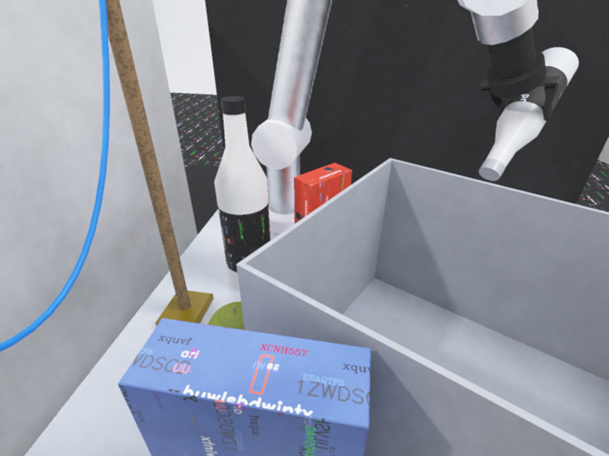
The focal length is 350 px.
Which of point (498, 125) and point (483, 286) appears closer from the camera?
point (483, 286)

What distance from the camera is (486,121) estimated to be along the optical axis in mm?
704

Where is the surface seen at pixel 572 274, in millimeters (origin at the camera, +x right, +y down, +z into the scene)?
(318, 56, 421)

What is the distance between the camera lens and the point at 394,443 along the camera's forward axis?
0.275 meters

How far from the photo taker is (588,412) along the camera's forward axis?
1.366 ft

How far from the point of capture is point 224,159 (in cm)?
48.6

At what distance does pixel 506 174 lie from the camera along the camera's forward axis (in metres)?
0.752

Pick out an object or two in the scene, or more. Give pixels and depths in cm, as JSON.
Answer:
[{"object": "bottle", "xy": [527, 114], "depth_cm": 51.2}]

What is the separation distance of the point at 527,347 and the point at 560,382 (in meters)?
0.055

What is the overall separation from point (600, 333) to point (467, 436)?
1.083 ft

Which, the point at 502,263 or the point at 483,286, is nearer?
the point at 502,263

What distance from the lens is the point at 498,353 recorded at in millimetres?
484

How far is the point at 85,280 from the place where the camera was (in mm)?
616

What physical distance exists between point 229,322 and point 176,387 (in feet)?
0.748

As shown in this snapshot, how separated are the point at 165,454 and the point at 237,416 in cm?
9.3

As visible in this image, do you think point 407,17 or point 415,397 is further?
point 407,17

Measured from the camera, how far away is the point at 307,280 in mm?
408

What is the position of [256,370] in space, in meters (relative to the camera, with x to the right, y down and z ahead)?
(-0.030, 0.089, 0.222)
